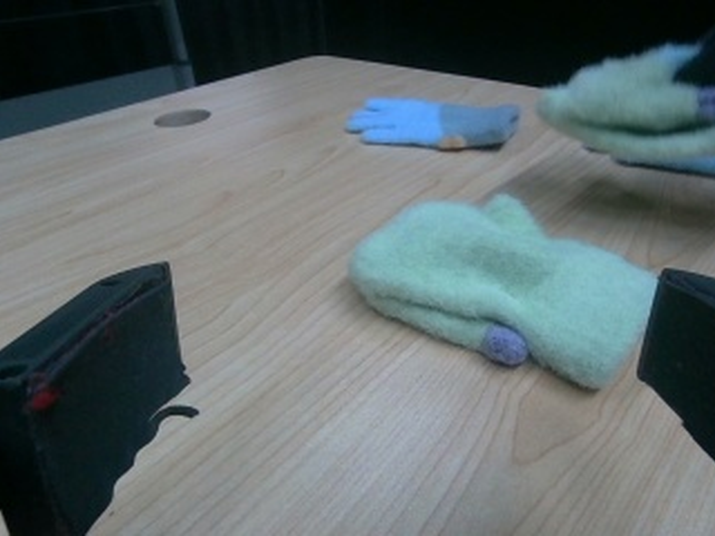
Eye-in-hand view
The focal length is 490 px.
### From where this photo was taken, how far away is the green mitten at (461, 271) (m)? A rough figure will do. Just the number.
0.19

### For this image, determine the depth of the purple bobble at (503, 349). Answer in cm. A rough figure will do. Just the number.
17

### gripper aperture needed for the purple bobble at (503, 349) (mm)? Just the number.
15

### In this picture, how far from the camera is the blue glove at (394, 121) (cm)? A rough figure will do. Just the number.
37

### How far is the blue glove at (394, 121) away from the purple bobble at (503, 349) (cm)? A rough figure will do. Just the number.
25

